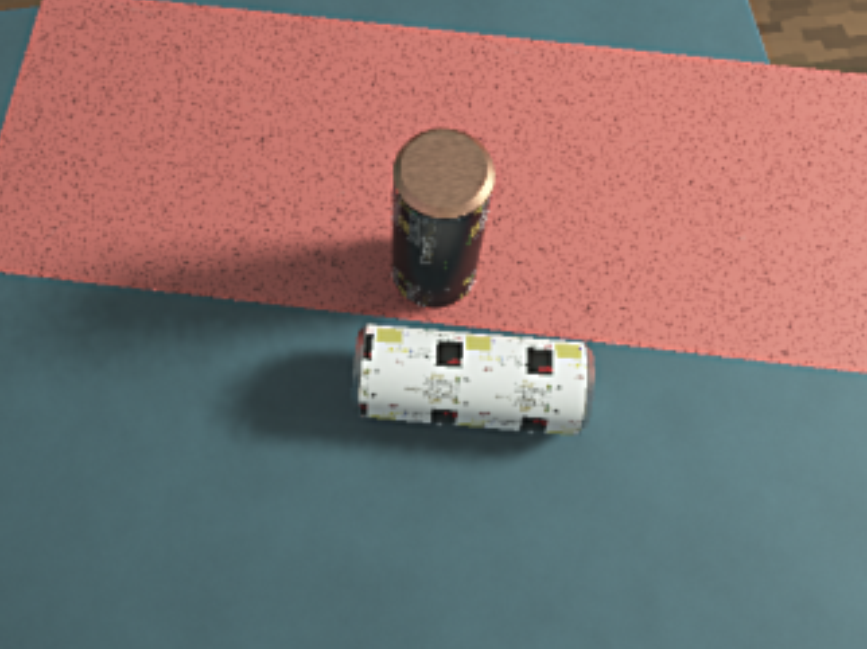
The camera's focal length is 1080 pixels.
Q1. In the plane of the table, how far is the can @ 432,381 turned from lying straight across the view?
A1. 4°

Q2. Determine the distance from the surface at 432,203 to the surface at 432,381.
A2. 10.7cm

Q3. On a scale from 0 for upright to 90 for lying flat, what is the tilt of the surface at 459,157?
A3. 90°

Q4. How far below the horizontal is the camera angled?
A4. 69°

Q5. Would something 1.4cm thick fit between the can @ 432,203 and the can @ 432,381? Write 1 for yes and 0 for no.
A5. 1

